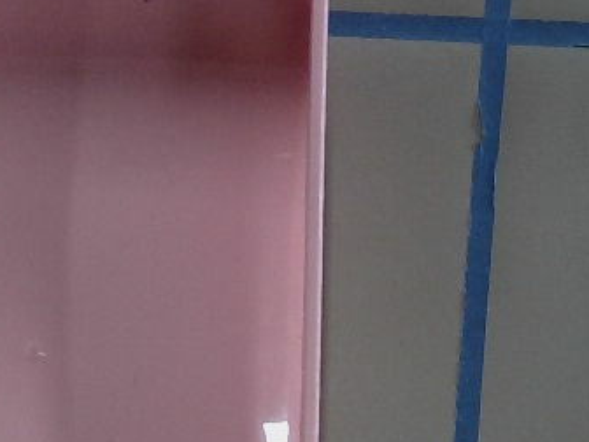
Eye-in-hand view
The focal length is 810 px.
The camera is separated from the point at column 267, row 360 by 340 millimetres.
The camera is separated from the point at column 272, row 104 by 333 millimetres.
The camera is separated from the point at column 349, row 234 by 336 millimetres.
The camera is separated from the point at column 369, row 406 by 340 millimetres.
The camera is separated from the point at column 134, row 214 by 340 millimetres.
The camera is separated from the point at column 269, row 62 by 332 millimetres.
